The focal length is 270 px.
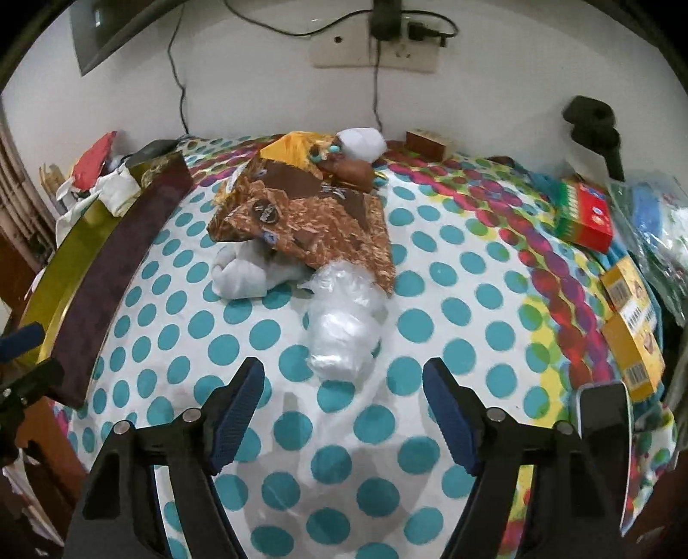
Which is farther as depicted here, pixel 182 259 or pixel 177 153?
pixel 177 153

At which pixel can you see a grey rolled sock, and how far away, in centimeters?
(245,275), 17.5 centimeters

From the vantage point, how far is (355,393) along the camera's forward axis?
0.152 m

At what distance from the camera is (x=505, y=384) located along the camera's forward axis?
5.68 inches

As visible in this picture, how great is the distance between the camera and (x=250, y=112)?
14.28 inches

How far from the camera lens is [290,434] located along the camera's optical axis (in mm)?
138

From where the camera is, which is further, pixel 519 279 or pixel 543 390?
pixel 519 279

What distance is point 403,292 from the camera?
0.625 ft

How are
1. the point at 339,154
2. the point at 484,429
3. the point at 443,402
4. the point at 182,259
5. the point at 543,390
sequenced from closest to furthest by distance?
1. the point at 484,429
2. the point at 443,402
3. the point at 543,390
4. the point at 182,259
5. the point at 339,154

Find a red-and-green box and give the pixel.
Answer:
(584, 219)

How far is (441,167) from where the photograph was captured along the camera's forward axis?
293 mm

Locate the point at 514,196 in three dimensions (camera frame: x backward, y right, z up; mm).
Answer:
(-261, 211, 118)

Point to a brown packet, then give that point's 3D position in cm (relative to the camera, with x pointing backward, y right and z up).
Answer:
(309, 223), at (-17.1, -2.2, 4.5)

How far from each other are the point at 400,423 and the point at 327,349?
0.063m

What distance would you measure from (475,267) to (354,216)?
108mm

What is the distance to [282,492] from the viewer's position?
11.7 cm

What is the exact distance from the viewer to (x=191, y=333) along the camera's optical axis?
0.591 feet

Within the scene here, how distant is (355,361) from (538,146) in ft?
1.298

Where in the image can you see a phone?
(602, 413)

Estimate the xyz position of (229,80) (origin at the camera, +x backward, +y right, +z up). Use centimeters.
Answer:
(-31.0, -19.4, 36.1)

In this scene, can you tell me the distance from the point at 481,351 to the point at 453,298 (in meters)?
0.045

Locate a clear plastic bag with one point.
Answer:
(344, 326)
